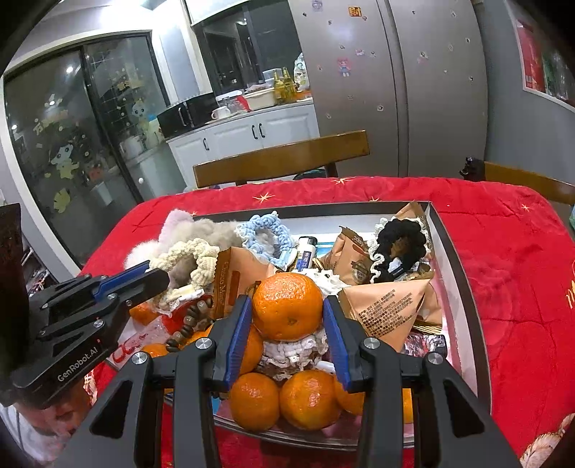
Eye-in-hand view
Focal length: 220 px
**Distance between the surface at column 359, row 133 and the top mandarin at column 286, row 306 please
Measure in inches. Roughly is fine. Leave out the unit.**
21

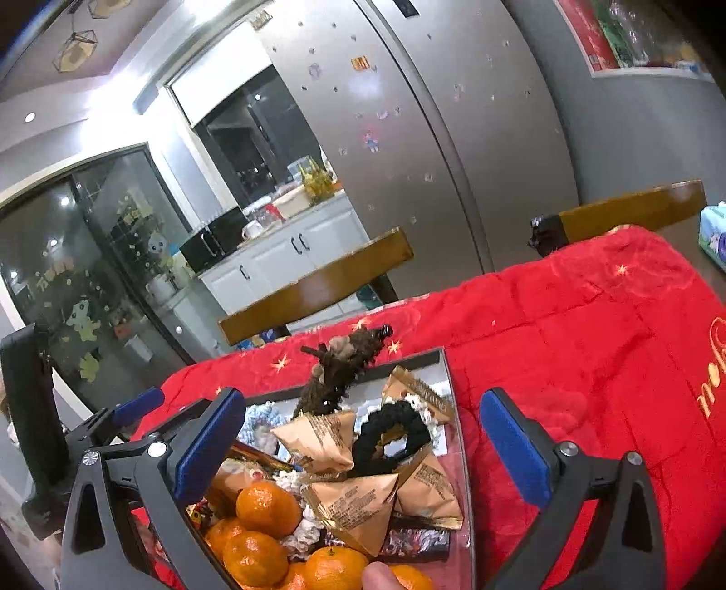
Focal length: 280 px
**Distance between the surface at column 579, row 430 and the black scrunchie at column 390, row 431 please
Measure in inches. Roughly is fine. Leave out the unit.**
5

